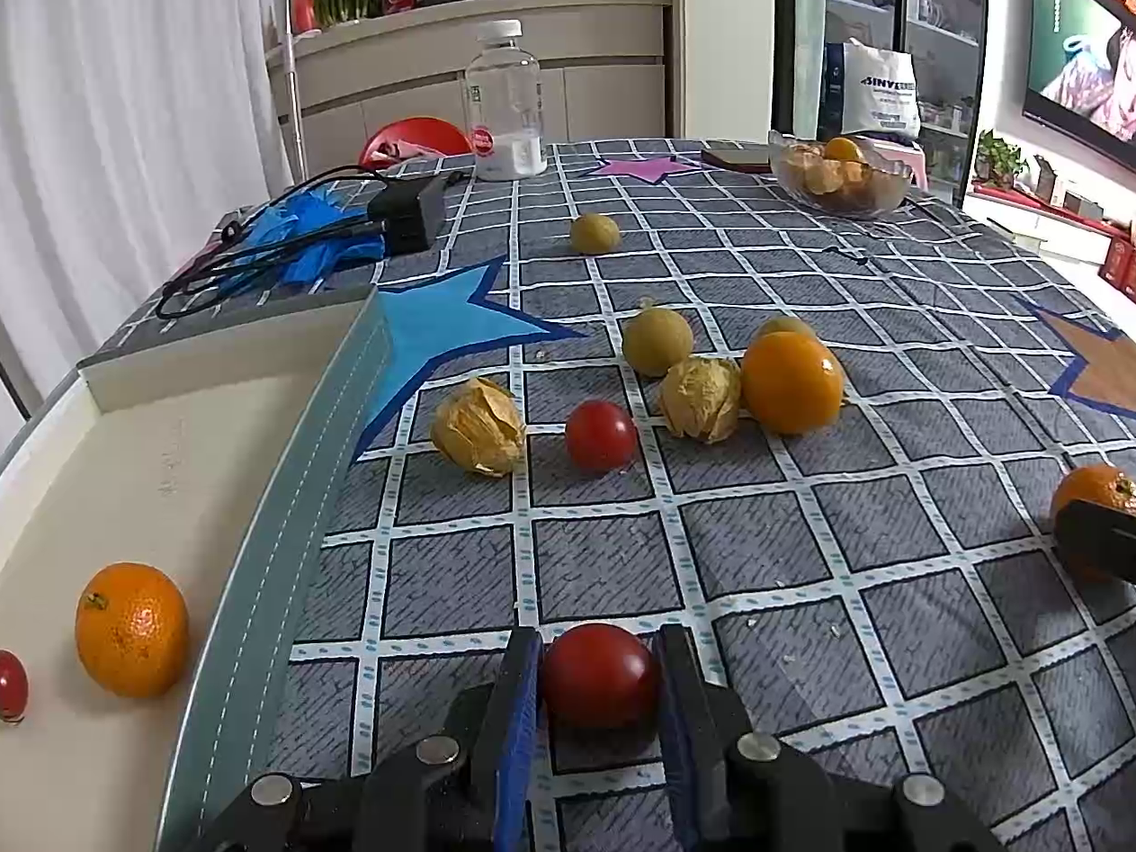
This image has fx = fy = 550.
Prompt: Would moving the gripper leftward in the image take it from the cherry tomato at x=601, y=677 toward the orange at x=791, y=372?
Response: no

Prompt: Would an on-camera flash light the small red tomato at x=601, y=438 more strongly than the cherry tomato at x=601, y=677?
Response: no

Prompt: If this photo were flipped top-to-bottom, on which side of centre would the orange at x=791, y=372 be: left or right?
Response: right

Prompt: If you crop this photo from the top edge downward, is the small red tomato at x=601, y=438 the last of the two to be cut away, compared with the cherry tomato at x=601, y=677?
Response: no

Prompt: Would the camera flash's light be stronger by the time it reached the cherry tomato at x=601, y=677 than at the orange at x=791, y=372?
Response: yes

